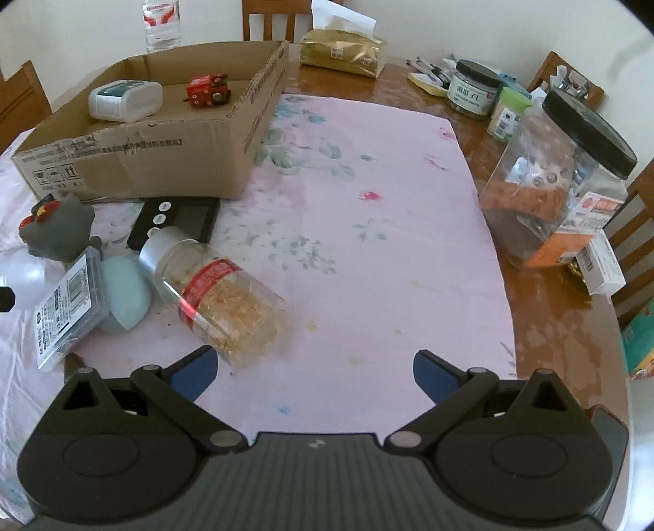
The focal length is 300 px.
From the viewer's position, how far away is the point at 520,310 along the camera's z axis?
0.203 metres

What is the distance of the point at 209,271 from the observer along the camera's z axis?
153mm

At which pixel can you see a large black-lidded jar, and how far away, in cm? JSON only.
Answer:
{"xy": [560, 180], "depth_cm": 16.2}

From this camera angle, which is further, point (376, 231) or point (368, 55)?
point (368, 55)

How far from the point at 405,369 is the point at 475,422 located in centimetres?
12.3

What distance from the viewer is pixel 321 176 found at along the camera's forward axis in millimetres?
259

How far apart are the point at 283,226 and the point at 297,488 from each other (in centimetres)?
20.0

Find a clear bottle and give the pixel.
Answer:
[217, 294]

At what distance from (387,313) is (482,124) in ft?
1.196

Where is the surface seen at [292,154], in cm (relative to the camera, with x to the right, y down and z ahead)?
(-2.3, -12.0, 27.3)

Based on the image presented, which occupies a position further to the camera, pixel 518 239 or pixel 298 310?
pixel 518 239

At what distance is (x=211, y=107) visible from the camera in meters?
0.294

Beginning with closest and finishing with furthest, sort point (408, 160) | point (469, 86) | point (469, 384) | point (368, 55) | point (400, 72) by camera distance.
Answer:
point (469, 384) → point (408, 160) → point (469, 86) → point (368, 55) → point (400, 72)

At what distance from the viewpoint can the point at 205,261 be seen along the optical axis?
0.519ft

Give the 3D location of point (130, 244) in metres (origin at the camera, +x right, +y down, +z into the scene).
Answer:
(-0.142, -0.027, 0.201)

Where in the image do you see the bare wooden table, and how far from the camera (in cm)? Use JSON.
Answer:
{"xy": [552, 327], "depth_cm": 19.7}

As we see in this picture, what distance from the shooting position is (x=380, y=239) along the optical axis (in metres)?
0.227

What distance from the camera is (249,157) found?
0.238 meters

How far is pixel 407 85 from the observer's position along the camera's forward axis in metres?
0.406

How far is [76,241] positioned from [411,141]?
0.333m
